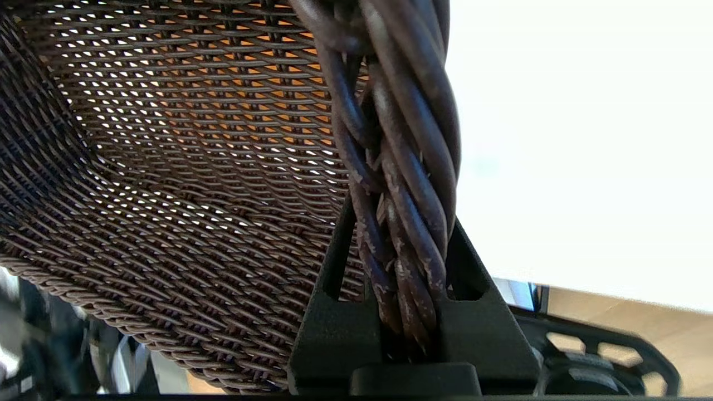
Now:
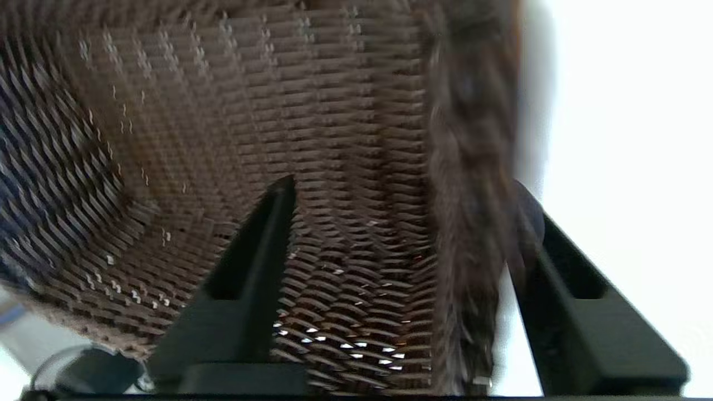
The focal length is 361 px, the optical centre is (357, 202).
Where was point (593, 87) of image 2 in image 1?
[484, 36]
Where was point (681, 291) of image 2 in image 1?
[562, 166]
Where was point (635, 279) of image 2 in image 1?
[533, 162]
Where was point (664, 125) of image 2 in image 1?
[526, 53]
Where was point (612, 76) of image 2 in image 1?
[493, 28]
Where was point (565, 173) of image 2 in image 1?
[478, 92]
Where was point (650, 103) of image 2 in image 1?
[516, 42]
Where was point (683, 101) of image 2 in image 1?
[532, 38]
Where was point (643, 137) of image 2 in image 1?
[517, 63]
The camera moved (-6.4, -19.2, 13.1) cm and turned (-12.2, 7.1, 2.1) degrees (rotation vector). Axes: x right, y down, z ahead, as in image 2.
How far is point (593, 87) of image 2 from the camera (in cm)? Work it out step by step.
Match in image 1: (484, 36)
Lens distortion: small
Without the rotation = (484, 36) rotated by (12.2, -7.1, -2.1) degrees = (441, -65)
Disparity in x = 441 - 593 = -152 px
Pixels from centre = 441 - 357 = 84 px
Depth = (focal length * move right - pixels from centre * move ahead) / disparity = (361 * (-6.4) - 84 * 13.1) / (-152) = (-2310.4 - 1100.4) / (-152) = -3410.8 / (-152) = 22.4 cm
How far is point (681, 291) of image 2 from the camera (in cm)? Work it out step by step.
Match in image 1: (562, 166)
Lens distortion: small
Without the rotation = (562, 166) rotated by (12.2, -7.1, -2.1) degrees = (511, 83)
Disparity in y = 83 - 291 = -208 px
Pixels from centre = 83 - 202 = -119 px
Depth = (focal length * move down - pixels from centre * move ahead) / disparity = (361 * (-19.2) - (-119) * 13.1) / (-208) = (-6931.2 - (-1558.9)) / (-208) = -5372.3 / (-208) = 25.8 cm
